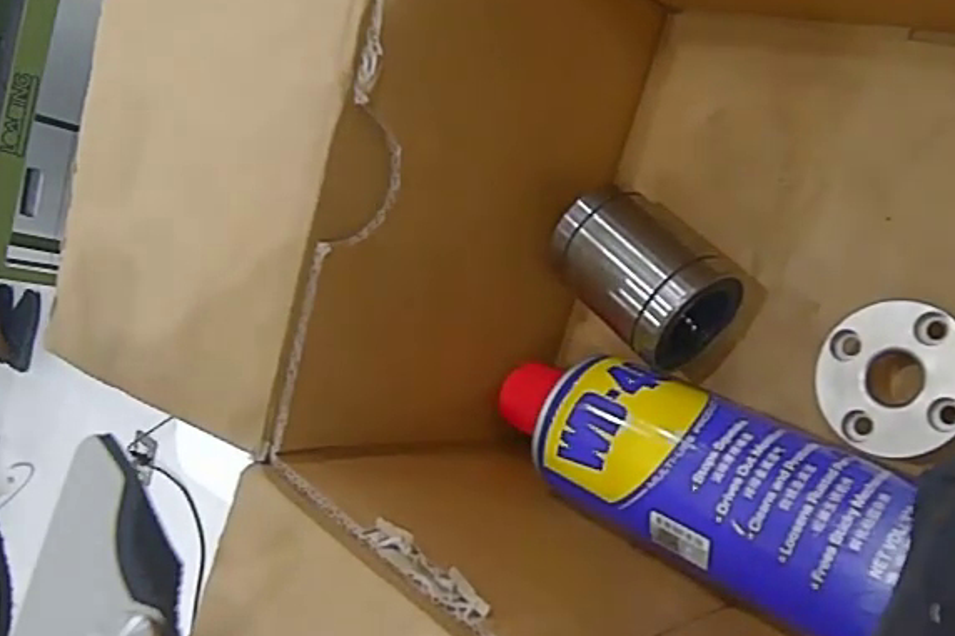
- what length is the cylinder
[inches] Roughly is fine. Number only.
= 4
- how wide is the cylinder, more than 1.2 inches?
= Yes
- How far would I have to move to get from the can at pixel (710,489) to the cylinder at pixel (650,287) in a straight line? [inches] Roughly is fine. Number only.
= 3
